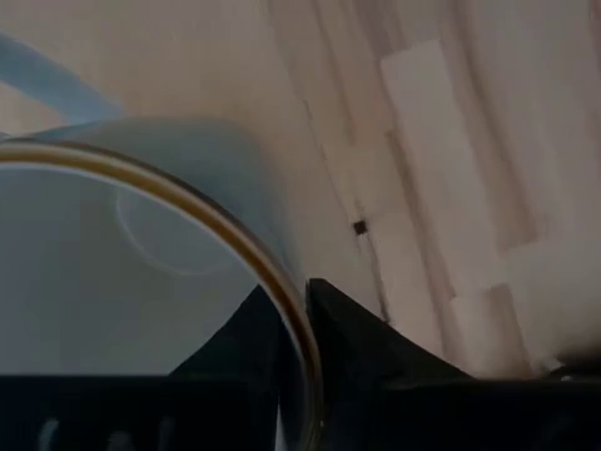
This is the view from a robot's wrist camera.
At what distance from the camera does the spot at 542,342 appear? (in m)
0.365 m

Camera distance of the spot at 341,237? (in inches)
7.6 in

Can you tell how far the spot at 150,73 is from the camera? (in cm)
17.5 cm

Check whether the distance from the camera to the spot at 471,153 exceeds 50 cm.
no

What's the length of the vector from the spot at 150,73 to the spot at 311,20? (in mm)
164 mm

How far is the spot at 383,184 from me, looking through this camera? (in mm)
333 mm

